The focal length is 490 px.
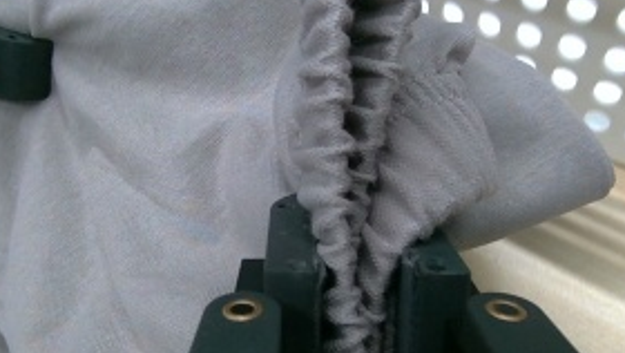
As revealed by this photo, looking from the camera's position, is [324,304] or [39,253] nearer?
[324,304]

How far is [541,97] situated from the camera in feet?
0.319

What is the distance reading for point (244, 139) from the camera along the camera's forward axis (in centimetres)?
13.7

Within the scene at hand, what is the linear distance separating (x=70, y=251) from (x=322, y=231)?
11.4 cm

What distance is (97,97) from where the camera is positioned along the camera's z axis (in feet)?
0.549

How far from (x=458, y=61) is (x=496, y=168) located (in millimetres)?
23

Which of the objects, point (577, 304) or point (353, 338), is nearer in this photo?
point (353, 338)

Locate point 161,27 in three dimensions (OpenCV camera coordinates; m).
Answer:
(-0.049, -0.048, 0.159)

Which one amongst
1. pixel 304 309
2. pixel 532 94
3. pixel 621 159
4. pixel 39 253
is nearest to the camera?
pixel 304 309

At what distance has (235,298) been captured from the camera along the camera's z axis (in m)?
0.074

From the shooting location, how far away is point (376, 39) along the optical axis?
0.295ft

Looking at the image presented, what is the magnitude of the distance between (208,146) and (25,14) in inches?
3.51

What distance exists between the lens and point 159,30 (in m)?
0.159

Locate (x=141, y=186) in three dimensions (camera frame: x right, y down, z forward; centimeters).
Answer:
(-5.5, 0.3, 15.6)

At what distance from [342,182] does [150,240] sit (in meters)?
0.083

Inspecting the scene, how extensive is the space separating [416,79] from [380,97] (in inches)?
0.51

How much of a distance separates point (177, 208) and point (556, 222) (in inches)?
5.62

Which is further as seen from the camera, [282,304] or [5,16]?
[5,16]

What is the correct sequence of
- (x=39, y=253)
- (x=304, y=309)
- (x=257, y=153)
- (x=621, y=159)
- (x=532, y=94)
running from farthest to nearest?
(x=621, y=159)
(x=39, y=253)
(x=257, y=153)
(x=532, y=94)
(x=304, y=309)

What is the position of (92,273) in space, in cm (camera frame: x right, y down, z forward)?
(-7.2, 3.2, 15.6)

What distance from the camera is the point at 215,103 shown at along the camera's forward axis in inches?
6.07

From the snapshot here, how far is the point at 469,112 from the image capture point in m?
0.093

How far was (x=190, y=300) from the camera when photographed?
0.126 m
